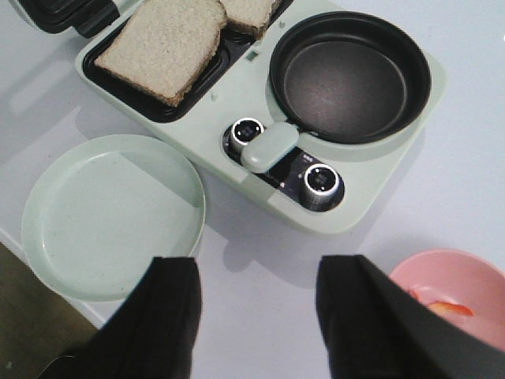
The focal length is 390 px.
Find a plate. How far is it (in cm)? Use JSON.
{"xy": [110, 213], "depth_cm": 41.4}
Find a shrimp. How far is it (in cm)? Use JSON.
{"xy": [445, 307], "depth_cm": 37.1}
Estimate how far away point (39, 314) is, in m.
1.114
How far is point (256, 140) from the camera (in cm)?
34.2
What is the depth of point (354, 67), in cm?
43.0
